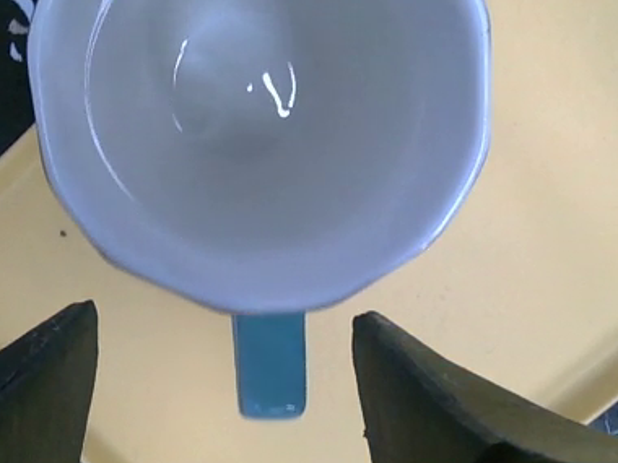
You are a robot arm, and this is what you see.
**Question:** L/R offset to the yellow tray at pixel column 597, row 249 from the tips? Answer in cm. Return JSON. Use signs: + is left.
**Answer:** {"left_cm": -13.7}

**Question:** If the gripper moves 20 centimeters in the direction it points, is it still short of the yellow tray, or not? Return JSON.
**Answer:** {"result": false}

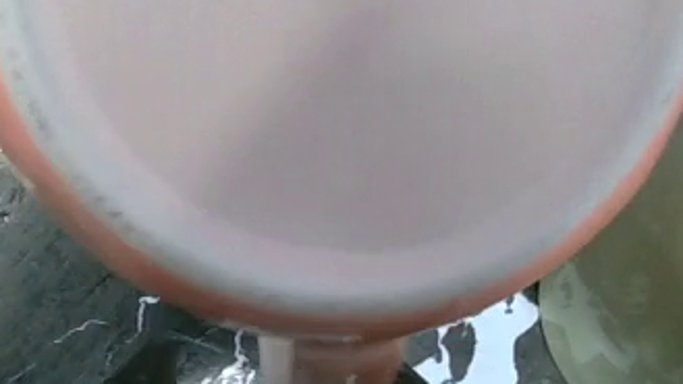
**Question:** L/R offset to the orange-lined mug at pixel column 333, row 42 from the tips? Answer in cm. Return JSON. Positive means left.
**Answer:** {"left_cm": -0.6}

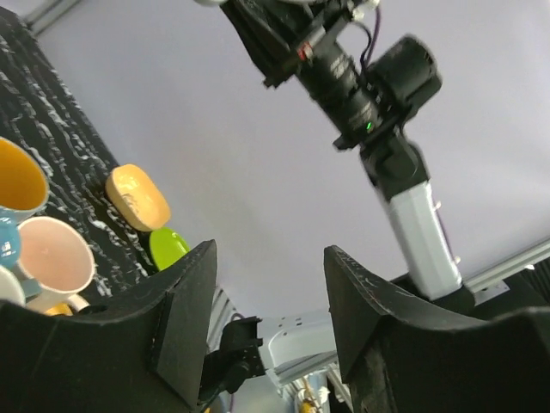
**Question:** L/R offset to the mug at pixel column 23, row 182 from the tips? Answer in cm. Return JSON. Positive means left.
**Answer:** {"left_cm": 25.2}

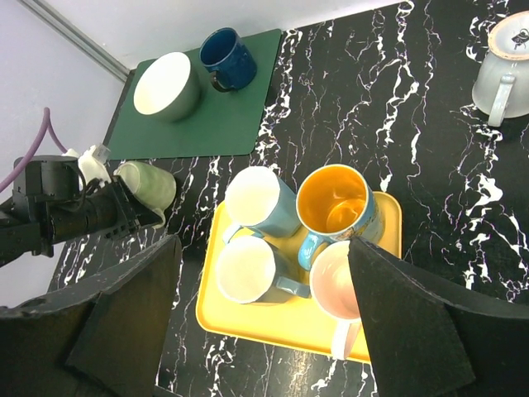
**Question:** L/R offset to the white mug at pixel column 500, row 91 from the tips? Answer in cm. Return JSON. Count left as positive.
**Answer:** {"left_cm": -27.7}

